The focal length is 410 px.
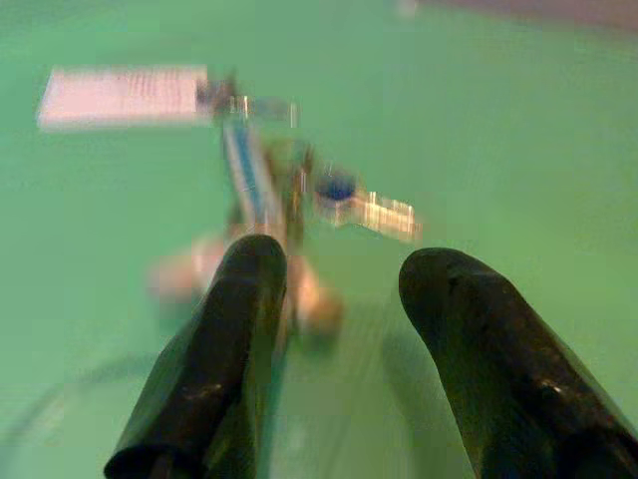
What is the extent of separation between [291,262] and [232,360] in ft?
0.244

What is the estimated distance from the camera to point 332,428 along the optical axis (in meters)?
0.100

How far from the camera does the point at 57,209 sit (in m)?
0.149

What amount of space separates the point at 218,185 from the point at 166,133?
5.0 centimetres

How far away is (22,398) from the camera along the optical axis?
0.101m

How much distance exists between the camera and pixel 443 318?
8.4 centimetres

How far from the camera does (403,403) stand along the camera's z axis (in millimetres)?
103

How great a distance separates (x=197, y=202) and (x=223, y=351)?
10.2cm

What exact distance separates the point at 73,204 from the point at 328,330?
0.360 ft

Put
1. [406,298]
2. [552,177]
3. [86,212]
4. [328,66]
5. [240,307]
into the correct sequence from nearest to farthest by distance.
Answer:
[240,307] → [406,298] → [86,212] → [552,177] → [328,66]

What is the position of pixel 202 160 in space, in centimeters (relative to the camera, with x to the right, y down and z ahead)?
(-5.0, -3.3, 17.5)

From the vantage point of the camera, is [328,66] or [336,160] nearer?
[336,160]

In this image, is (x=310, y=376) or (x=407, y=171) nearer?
(x=310, y=376)

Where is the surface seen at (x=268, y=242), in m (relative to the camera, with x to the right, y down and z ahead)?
(-0.012, 0.001, 0.100)

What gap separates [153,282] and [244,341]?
0.072 meters

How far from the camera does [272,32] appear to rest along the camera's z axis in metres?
0.294

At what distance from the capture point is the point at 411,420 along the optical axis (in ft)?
0.329

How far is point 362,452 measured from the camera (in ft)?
0.315

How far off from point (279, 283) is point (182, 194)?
7.8 cm

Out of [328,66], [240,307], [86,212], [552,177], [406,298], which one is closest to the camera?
[240,307]

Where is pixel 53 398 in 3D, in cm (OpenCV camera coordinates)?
(-6.7, 4.1, 10.1)

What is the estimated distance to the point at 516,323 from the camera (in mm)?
66

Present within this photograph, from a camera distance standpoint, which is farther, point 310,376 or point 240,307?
point 310,376
